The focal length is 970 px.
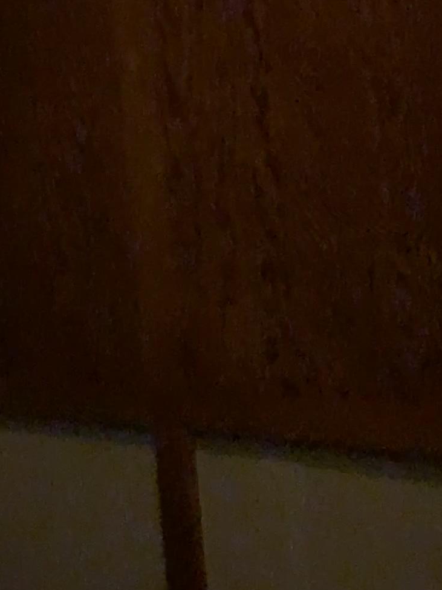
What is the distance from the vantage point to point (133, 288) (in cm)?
242

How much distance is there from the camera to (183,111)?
225 centimetres

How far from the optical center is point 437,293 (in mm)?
1935

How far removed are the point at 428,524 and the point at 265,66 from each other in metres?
1.03

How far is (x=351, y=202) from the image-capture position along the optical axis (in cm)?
202

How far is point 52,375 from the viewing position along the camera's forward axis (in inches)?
104

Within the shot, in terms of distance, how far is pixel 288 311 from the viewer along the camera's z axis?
84.8 inches

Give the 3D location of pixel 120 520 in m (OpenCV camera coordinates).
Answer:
(-0.27, 0.60, 2.60)

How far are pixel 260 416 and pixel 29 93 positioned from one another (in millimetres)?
1048

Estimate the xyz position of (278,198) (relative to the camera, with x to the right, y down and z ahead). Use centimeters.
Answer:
(13, -21, 212)

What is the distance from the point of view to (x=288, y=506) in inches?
88.9

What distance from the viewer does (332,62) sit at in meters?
1.99

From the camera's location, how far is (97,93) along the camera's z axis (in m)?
2.40

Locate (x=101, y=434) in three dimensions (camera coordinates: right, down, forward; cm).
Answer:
(-32, 37, 259)
